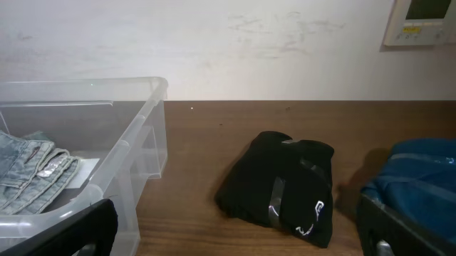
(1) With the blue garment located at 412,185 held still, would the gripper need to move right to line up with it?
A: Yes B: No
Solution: A: Yes
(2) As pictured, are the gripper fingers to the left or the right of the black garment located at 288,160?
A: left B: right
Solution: A: left
